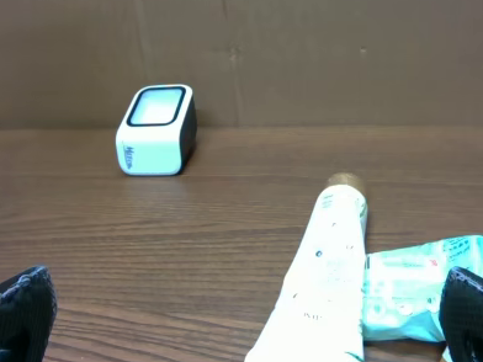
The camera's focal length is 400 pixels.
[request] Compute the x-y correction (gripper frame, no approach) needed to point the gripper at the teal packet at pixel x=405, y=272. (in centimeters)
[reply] To line the gripper up with the teal packet at pixel x=405, y=272 in its own frame, it should move 11.8 centimeters right and 13.9 centimeters down.
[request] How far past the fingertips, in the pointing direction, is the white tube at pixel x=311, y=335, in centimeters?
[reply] In the gripper's forward direction, the gap from the tips to the white tube at pixel x=311, y=335 measures 10.9 centimeters.
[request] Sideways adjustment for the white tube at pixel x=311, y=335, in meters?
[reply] The sideways correction needed to align the end effector with the white tube at pixel x=311, y=335 is 0.042 meters right.
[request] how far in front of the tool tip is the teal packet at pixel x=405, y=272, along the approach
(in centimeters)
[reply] Projected onto the approach axis, the distance from the fingertips to the teal packet at pixel x=405, y=272 comes to 15.7 centimeters.
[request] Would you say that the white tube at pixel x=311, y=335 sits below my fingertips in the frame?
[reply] Yes.
